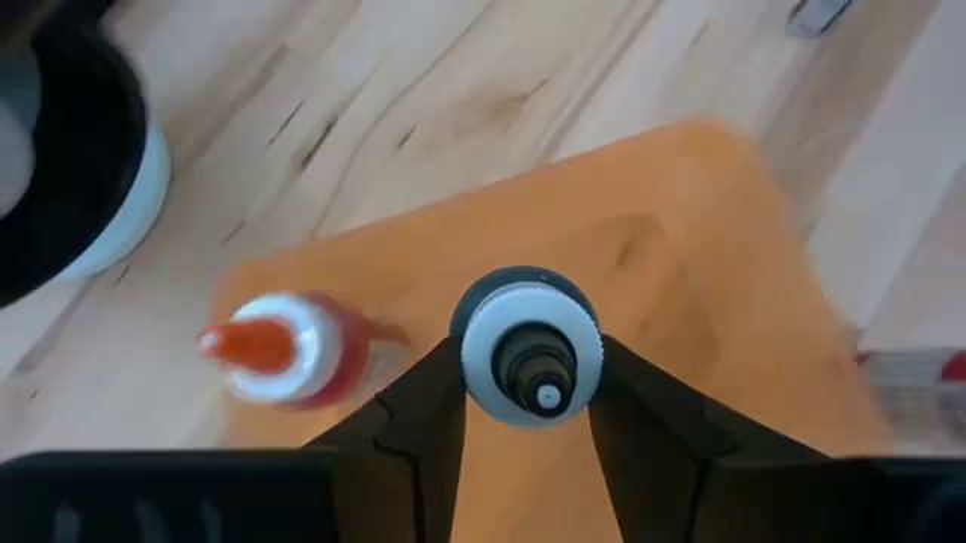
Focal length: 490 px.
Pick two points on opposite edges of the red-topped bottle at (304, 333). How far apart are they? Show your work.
True span ≈ 3.0 cm
Edges: (304, 294), (304, 406)
Span in the image = 406 - 294 = 112 px
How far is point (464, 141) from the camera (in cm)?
24.1
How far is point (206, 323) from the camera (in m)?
0.230
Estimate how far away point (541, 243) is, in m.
0.227
